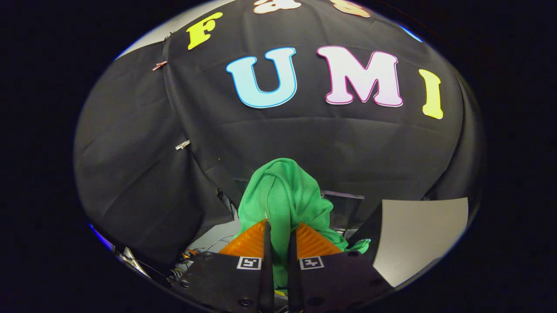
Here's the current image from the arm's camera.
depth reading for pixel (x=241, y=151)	80.7 centimetres.
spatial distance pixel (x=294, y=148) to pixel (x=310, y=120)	18.2 centimetres.
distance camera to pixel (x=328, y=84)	46.6 centimetres.
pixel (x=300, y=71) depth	45.2 centimetres.
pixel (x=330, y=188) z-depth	82.2 centimetres.
